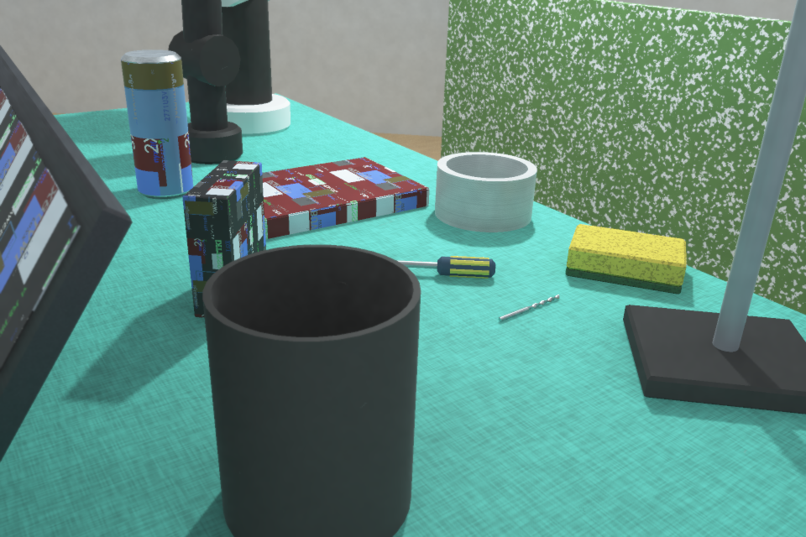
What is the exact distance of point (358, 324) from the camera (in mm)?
344

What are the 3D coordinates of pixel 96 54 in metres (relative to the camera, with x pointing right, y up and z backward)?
(-1.762, 1.232, -4.131)

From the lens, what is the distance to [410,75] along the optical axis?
3971mm

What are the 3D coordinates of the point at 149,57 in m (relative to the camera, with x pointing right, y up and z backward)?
(-0.227, 0.189, -0.642)

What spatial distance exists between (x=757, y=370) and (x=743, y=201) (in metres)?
0.57

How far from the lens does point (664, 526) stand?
328 millimetres

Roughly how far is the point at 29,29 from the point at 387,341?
4615 mm

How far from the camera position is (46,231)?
0.20 meters

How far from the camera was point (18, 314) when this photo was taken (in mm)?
193

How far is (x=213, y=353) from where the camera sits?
27.9 centimetres

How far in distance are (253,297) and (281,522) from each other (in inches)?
3.86

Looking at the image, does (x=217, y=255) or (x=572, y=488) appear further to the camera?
(x=217, y=255)

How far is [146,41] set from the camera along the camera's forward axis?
406.6cm

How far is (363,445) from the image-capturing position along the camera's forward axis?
28.1 cm

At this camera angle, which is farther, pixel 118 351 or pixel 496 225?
pixel 496 225

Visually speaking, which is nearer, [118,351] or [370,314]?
[370,314]

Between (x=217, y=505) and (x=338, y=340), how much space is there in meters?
0.13
